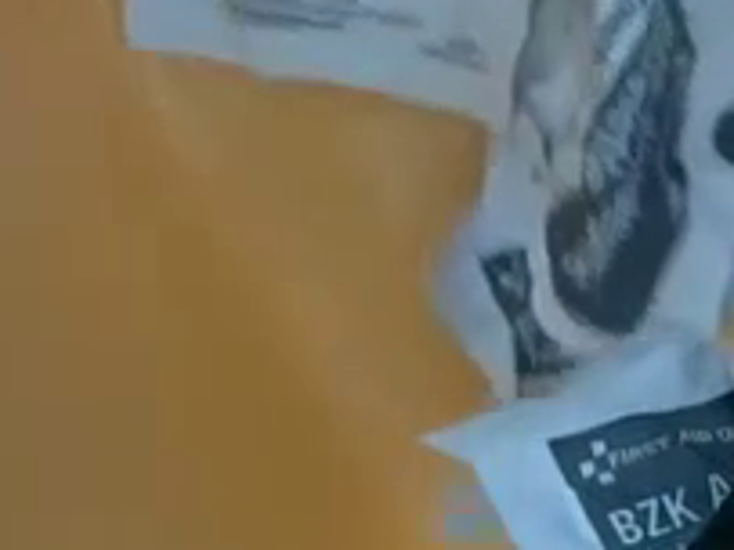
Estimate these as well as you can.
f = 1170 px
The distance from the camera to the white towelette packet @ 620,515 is 11.1cm.
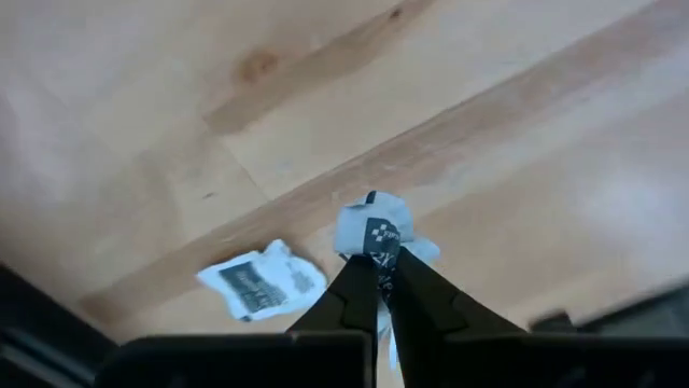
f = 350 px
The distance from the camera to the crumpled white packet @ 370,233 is 9.7cm.
